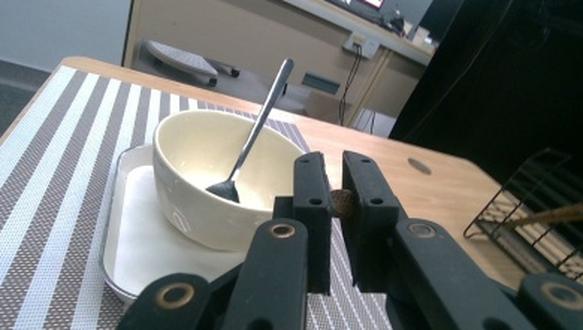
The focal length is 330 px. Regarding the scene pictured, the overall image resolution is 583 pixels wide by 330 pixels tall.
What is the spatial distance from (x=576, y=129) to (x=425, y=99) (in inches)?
23.56

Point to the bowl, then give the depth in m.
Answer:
[208,167], 0.284 m

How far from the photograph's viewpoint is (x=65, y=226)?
0.213 m

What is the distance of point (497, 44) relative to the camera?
141.5 cm

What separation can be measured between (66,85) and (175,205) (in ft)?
0.796

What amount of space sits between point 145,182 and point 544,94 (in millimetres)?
1618

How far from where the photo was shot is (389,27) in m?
1.720

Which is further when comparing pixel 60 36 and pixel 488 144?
pixel 488 144

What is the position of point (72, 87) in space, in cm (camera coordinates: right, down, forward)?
(-23.1, -8.2, 34.5)

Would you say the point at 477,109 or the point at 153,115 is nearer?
the point at 153,115

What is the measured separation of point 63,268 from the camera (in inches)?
7.53

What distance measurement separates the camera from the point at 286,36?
4.950ft

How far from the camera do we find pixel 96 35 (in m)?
1.293

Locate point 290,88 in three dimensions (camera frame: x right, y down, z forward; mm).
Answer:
(-4, -610, 2589)

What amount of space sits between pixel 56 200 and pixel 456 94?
166.3 centimetres

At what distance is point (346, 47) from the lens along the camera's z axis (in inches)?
63.23

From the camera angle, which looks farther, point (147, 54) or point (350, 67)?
point (147, 54)

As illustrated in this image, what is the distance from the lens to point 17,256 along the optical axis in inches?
7.33
